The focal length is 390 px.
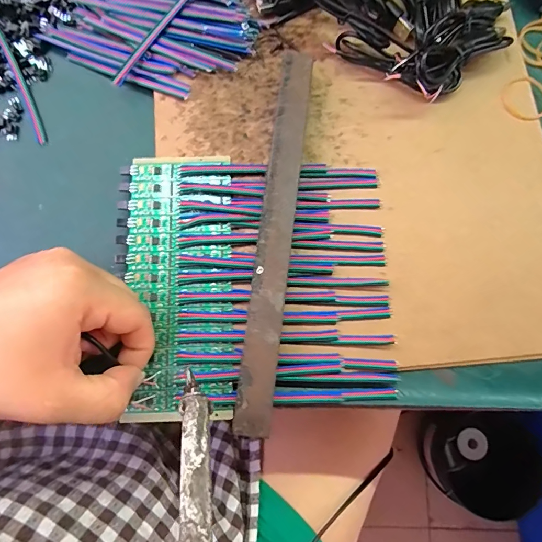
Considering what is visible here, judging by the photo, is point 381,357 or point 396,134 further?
point 396,134

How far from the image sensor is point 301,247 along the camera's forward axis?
0.805 feet

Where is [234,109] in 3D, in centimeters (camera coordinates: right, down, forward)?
(-2.5, -11.2, 26.8)

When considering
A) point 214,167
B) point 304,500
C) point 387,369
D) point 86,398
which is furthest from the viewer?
point 304,500

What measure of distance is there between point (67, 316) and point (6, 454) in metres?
0.28

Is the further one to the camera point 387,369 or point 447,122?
point 447,122

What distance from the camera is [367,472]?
369mm

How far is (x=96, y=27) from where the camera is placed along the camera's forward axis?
10.82 inches

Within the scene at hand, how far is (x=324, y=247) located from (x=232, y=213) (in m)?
0.06

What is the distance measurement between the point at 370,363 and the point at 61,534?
0.785 feet

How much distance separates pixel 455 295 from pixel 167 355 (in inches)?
7.00

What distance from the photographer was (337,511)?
34.4cm

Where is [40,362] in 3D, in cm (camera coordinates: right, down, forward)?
(-10.0, 4.0, 16.8)

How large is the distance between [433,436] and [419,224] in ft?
2.63

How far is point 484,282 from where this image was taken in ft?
0.78

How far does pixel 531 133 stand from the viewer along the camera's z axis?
26.1 cm

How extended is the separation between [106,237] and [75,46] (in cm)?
14.9

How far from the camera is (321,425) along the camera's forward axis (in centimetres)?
37.8

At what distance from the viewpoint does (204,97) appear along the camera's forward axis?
0.885ft

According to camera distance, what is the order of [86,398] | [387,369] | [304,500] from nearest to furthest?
1. [86,398]
2. [387,369]
3. [304,500]

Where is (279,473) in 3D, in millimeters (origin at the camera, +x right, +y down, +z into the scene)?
(7, 184, 354)

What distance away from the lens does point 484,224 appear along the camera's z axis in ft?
0.80

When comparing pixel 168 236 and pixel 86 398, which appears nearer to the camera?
pixel 86 398
